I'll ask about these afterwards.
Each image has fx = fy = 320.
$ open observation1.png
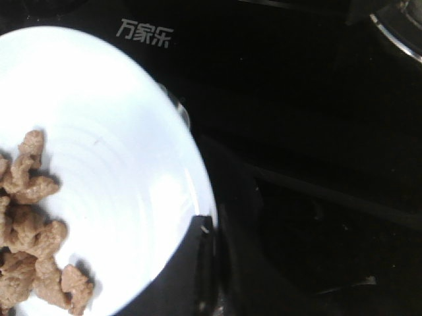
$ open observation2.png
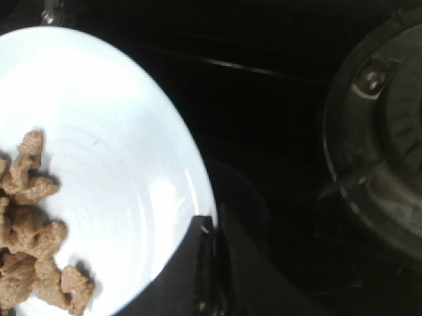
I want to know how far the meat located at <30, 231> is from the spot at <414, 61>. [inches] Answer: 9.5
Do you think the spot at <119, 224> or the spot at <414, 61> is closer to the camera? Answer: spot at <119, 224>
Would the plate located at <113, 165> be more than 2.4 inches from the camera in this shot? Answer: yes
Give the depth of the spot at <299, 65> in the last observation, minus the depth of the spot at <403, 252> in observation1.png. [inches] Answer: 3.1
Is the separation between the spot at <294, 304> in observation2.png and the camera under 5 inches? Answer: yes
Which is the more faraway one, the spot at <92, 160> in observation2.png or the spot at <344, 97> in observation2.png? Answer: spot at <344, 97> in observation2.png
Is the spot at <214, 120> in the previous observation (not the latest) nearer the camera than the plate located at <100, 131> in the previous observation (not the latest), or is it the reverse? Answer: plate located at <100, 131> in the previous observation (not the latest)
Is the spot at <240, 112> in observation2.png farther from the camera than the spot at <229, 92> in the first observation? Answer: yes
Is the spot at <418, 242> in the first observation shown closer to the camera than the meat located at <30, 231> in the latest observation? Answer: no
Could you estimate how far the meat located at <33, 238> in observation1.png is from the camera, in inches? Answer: 6.0
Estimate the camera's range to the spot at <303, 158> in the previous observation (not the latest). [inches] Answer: 7.9
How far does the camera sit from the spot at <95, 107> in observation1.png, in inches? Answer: 5.7
